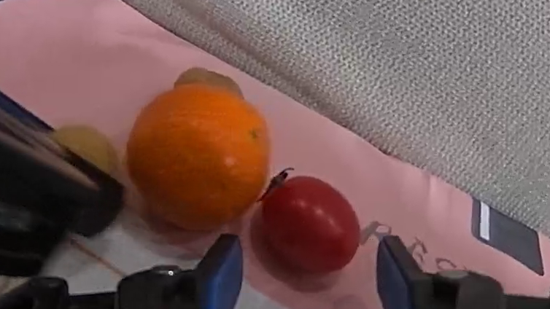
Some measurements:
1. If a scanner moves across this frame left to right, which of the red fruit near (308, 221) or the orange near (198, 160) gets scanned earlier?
the orange
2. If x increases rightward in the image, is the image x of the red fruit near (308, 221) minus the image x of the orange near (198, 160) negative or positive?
positive
